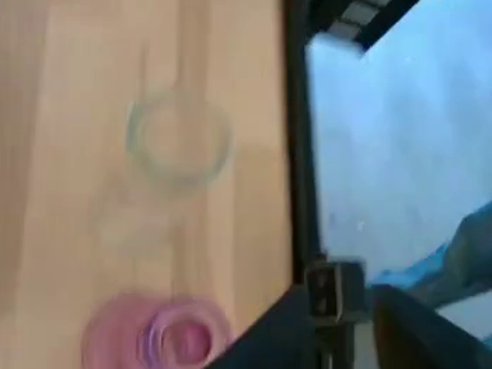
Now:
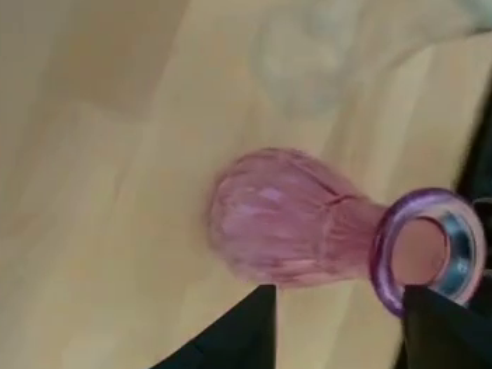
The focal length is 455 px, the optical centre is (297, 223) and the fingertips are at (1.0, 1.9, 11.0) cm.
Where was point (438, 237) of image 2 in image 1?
[187, 332]
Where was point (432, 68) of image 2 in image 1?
[236, 179]
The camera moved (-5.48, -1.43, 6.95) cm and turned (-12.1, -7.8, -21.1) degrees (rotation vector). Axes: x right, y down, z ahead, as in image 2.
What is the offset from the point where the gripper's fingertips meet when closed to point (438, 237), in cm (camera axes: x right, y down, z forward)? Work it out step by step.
Same point in image 1: (187, 332)
Lens distortion: small
Without the rotation = (187, 332) rotated by (12.1, 7.8, 21.1) degrees = (238, 201)
Shift in x = 238 - 438 = -200 px
Pixels from centre = 238 - 297 = -59 px
Depth = (focal length * move right - pixels from centre * move ahead) / shift = (455 * (-5.48) - (-59) * 6.95) / (-200) = (-2493.4 - (-410.05)) / (-200) = -2083.35 / (-200) = 10.4 cm
Right of the camera = (x - centre x) * depth / focal length = (438 - 297) * 10.4 / 455 = 3.2 cm
Down from the camera = (y - centre y) * depth / focal length = (237 - 223) * 10.4 / 455 = 0.3 cm
Offset = (right, down, depth) - fingertips = (3.2, 0.3, 10.4) - (1.0, 1.9, 11.0) = (2.2, -1.6, -0.6) cm
Between the fingers? maybe
